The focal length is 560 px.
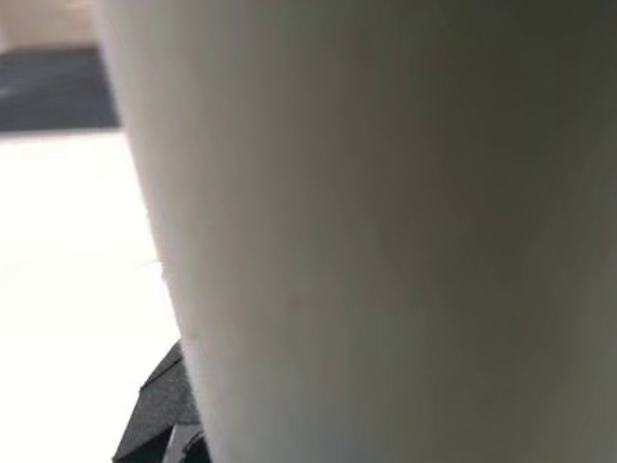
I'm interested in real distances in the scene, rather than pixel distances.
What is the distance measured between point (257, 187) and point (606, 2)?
29 millimetres

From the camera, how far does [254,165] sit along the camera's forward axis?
0.148 feet

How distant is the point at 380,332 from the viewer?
0.163 ft

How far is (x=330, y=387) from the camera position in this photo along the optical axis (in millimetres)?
54

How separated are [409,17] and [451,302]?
0.023 metres

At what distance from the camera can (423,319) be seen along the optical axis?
0.048 meters

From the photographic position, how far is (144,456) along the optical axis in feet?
0.218

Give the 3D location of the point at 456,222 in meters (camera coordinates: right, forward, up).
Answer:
(0.012, 0.044, 0.001)

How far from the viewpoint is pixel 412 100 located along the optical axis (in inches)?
1.60

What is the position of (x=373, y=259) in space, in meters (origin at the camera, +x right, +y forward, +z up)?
(0.005, 0.046, -0.002)

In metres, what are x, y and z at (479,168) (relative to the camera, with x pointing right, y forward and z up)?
(0.013, 0.042, 0.005)

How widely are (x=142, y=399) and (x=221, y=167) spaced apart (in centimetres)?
4.0

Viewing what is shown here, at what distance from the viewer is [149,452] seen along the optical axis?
0.067 m

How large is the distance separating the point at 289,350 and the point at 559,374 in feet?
0.081

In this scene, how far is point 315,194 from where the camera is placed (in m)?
0.045

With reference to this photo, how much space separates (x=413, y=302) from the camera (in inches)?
1.88

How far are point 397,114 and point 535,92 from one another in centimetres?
1.0
